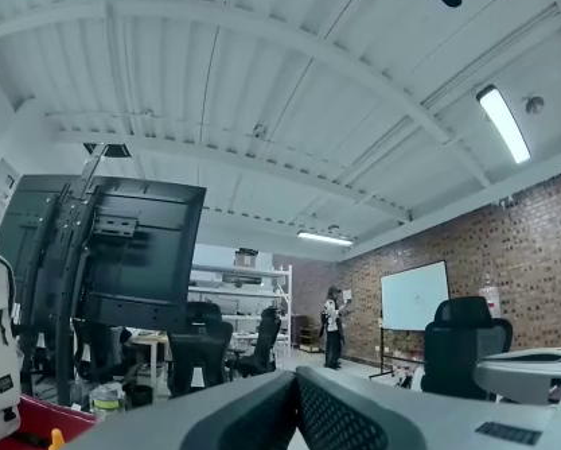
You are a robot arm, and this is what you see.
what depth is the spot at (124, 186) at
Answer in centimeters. Its depth is about 102.3 cm.
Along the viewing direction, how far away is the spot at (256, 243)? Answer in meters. Estimated at 4.749 m.
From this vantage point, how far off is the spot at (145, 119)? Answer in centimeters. The camera is 221.9 cm from the spot at (145, 119).
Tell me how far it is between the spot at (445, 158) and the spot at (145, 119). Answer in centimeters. Close to 398.3 cm.
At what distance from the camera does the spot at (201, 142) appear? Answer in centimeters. I'd say 264.4 cm.
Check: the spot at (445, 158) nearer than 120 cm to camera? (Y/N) N
